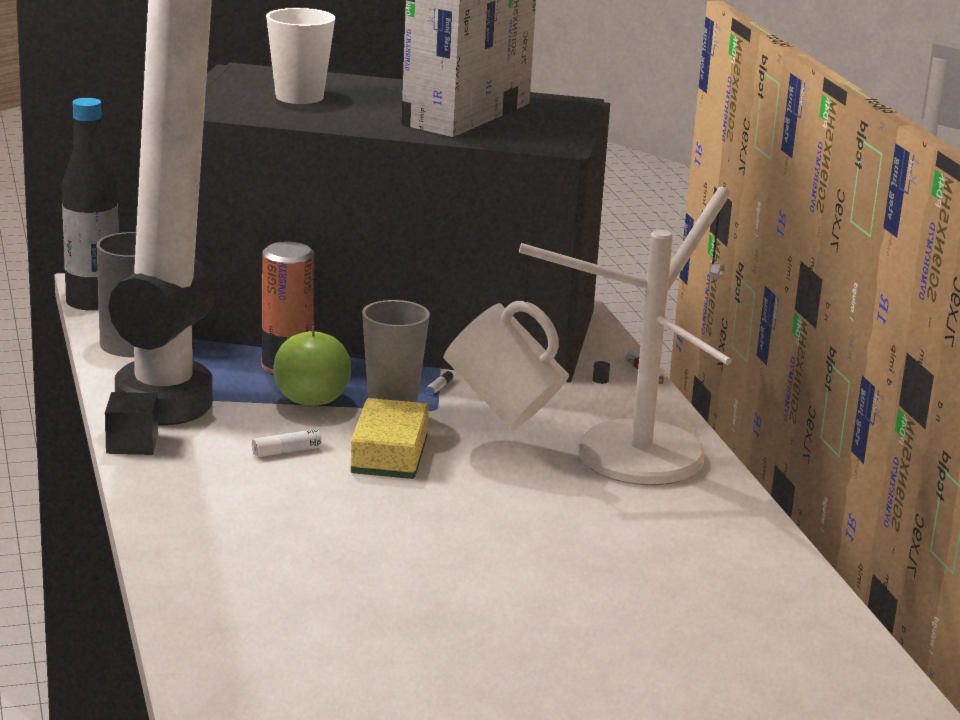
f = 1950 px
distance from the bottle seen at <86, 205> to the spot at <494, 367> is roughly 2 feet
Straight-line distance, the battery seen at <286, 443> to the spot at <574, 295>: 1 foot.
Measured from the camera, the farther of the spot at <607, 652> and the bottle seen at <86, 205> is the bottle seen at <86, 205>.
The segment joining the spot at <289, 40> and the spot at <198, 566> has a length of 2 feet.
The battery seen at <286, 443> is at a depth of 6 feet.
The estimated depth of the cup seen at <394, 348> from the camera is 6 feet.
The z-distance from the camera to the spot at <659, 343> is 6 feet.
